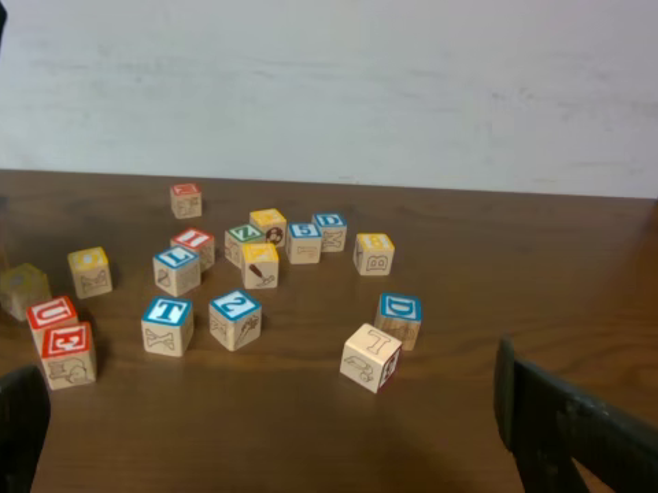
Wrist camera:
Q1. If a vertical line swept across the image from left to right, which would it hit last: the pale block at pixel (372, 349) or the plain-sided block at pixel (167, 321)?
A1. The pale block

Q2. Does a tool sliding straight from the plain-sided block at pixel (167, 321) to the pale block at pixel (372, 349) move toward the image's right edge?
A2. Yes

